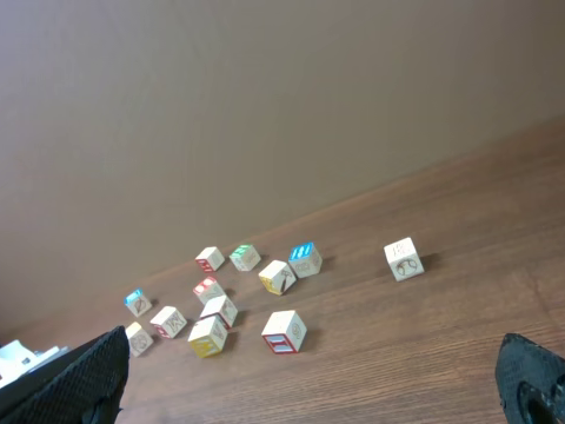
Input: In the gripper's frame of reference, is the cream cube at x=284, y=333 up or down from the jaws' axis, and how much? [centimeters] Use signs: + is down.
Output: 19
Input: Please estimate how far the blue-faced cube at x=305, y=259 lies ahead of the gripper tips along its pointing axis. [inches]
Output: 13
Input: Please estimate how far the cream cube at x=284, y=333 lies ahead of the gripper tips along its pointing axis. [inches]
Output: 8
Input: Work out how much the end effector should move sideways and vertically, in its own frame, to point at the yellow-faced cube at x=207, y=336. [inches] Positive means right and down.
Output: -5, 9
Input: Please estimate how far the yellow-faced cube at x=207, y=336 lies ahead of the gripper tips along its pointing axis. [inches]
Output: 10
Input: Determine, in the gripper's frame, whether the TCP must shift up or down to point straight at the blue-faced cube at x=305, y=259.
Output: down
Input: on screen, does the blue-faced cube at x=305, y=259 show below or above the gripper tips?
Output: above
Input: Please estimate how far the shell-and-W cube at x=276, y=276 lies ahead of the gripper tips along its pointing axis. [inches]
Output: 13
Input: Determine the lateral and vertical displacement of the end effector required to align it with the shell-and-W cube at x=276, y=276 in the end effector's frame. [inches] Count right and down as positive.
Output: -2, 8
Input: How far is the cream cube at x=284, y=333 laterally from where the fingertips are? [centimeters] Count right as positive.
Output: -3
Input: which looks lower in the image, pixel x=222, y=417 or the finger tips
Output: pixel x=222, y=417
